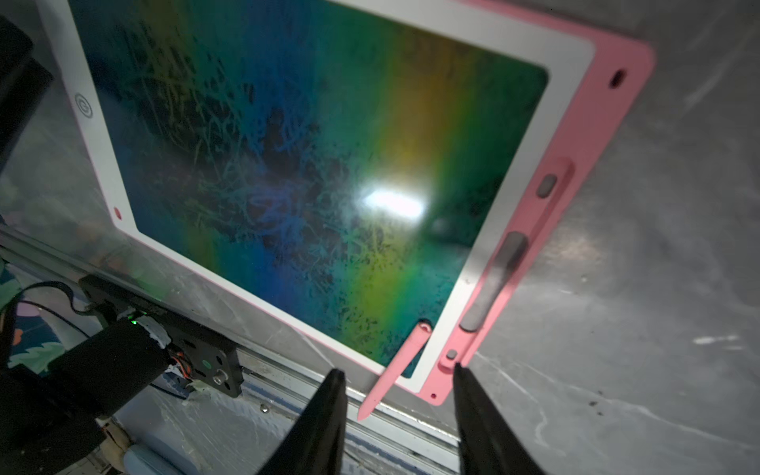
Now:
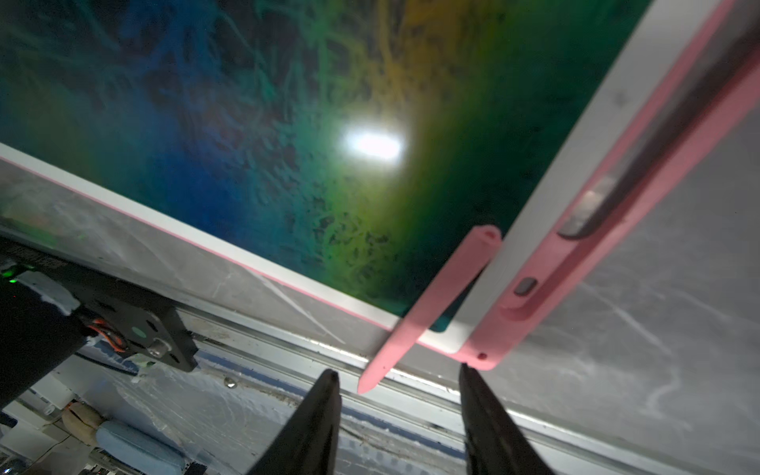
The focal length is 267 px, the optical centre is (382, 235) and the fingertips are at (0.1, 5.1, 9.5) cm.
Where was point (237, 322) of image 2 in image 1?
[278, 361]
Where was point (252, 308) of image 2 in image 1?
[291, 353]
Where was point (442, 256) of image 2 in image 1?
[405, 334]
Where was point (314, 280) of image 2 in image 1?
[335, 339]
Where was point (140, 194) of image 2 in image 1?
[239, 281]
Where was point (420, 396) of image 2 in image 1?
[400, 426]
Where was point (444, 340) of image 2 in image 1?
[411, 383]
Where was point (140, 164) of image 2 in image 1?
[246, 269]
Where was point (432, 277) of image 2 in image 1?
[400, 345]
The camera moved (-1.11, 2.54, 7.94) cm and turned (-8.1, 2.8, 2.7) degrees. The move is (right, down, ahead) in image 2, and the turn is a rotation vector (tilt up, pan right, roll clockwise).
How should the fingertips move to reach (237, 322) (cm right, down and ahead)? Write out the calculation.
In image 1: (278, 361)
Lens distortion: small
Without the rotation = (278, 361) rotated by (8.1, -2.8, -2.7) degrees = (274, 324)
Parallax in x = 274 − 237 = 37 px
Pixels from centre = 274 − 382 = -108 px
Depth = (focal length × move right − pixels from centre × move ahead) ÷ parallax = (267 × (-1.11) − (-108) × 7.94) ÷ 37 = (-296.37 − (-857.52)) ÷ 37 = 561.15 ÷ 37 = 15.2 cm
Right of the camera ≈ -8.3 cm
Down from the camera ≈ 4.6 cm
Offset = (right, down, depth) − fingertips = (-8.3, 4.6, 15.2) − (0.1, 5.1, 9.5) = (-8.4, -0.5, 5.7) cm
If I closed now, would that point be between the fingertips? no
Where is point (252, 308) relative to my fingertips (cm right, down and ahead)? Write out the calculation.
In image 1: (291, 353)
Lens distortion: small
Without the rotation = (291, 353) rotated by (8.1, -2.8, -2.7) degrees = (286, 316)
Parallax in x = 286 − 252 = 34 px
Pixels from centre = 286 − 382 = -96 px
Depth = (focal length × move right − pixels from centre × move ahead) ÷ parallax = (267 × (-1.11) − (-96) × 7.94) ÷ 34 = (-296.37 − (-762.24)) ÷ 34 = 465.87 ÷ 34 = 13.7 cm
Right of the camera ≈ -6.7 cm
Down from the camera ≈ 3.5 cm
Offset = (right, down, depth) − fingertips = (-6.7, 3.5, 13.7) − (0.1, 5.1, 9.5) = (-6.8, -1.6, 4.2) cm
If I closed now, would that point be between the fingertips? no
